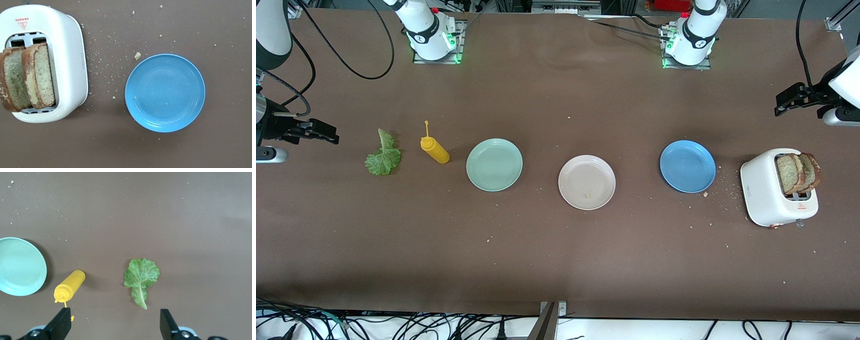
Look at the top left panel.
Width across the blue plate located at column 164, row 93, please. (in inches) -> 7.8
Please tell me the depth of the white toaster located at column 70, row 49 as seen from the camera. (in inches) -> 17.4
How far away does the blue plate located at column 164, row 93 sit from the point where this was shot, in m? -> 0.572
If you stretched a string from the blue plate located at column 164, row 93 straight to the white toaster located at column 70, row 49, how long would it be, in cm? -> 25.8
